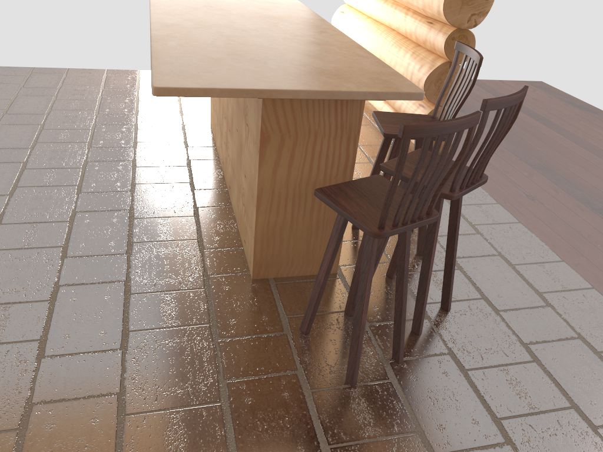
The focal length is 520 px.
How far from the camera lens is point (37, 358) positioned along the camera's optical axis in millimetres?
2442

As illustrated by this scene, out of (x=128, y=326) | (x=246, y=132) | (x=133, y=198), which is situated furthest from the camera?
(x=133, y=198)

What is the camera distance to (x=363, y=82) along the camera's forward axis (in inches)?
94.5

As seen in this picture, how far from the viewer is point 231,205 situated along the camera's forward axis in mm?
3844

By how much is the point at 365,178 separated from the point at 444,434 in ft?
3.94

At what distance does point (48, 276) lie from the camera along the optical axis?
2.96 metres

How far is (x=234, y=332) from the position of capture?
2716 mm

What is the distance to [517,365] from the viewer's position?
8.87 ft

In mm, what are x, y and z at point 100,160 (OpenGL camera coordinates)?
(-1642, 538, -4277)

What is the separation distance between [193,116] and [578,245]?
146 inches

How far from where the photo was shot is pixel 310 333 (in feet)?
9.06

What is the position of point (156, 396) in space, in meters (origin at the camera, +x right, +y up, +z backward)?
(-0.65, -0.76, -2.32)

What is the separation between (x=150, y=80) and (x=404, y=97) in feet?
15.2

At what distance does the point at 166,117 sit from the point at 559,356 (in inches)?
161

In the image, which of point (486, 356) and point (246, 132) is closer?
point (486, 356)

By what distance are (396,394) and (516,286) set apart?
1314 millimetres

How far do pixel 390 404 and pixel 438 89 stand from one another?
3.24 metres

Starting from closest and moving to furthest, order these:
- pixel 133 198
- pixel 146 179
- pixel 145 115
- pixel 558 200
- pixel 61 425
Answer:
pixel 61 425
pixel 133 198
pixel 146 179
pixel 558 200
pixel 145 115

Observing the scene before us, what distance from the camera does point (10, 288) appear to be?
2.84m

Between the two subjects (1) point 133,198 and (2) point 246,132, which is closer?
(2) point 246,132

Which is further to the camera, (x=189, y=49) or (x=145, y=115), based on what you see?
(x=145, y=115)

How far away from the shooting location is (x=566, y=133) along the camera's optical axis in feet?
19.6

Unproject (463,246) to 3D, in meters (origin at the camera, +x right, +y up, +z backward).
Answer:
(1.14, -0.14, -3.66)
